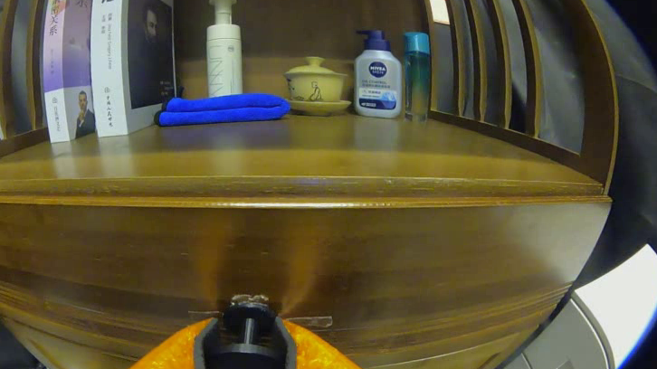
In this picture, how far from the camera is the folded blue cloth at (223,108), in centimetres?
27.6 centimetres
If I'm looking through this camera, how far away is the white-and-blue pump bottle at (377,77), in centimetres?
35.3 centimetres
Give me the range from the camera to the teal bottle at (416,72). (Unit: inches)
13.6 inches
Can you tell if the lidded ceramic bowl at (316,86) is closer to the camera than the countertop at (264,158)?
no
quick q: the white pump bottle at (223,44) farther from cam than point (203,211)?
yes
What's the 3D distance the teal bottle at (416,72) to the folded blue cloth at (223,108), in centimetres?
24.3 centimetres
